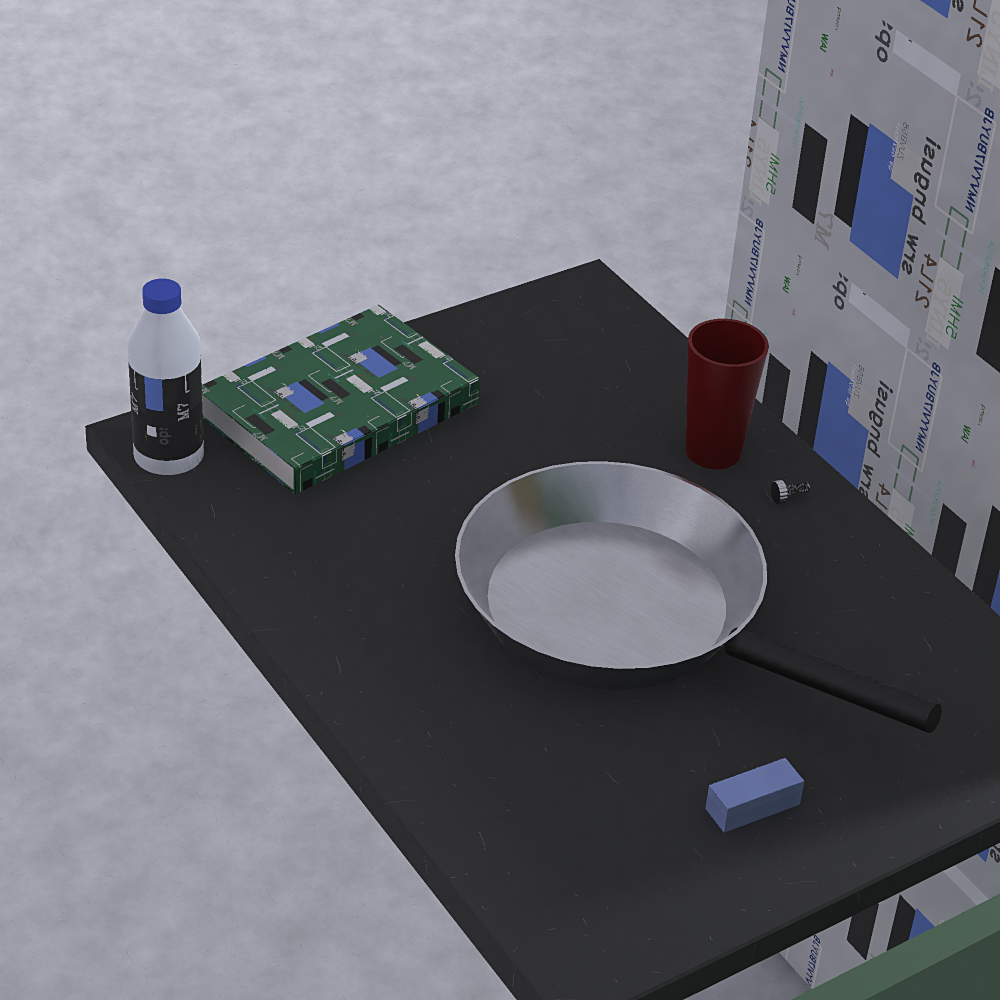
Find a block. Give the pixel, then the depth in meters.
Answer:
(754, 795), 1.719 meters

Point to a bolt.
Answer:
(785, 490)

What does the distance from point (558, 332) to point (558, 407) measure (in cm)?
10.9

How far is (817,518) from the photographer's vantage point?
1995mm

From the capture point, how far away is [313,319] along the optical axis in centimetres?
363.2

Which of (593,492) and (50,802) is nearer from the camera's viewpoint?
(593,492)

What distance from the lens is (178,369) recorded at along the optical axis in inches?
75.95

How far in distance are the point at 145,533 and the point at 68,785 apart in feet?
1.512

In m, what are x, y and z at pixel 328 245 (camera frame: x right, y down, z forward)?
(-0.266, -0.394, 3.783)

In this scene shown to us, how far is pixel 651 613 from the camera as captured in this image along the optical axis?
6.201ft

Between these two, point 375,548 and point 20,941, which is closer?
point 375,548

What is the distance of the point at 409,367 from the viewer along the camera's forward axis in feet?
6.817

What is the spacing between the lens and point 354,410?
2028 millimetres

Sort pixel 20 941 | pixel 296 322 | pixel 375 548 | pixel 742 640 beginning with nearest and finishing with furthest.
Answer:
pixel 742 640 → pixel 375 548 → pixel 20 941 → pixel 296 322

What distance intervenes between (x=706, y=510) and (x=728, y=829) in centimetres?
31.3

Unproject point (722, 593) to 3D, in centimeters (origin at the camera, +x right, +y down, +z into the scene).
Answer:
(17.4, 7.3, 191.2)

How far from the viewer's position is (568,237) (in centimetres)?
383.5

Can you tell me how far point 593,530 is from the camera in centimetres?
196.2

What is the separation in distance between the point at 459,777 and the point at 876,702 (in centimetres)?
30.3
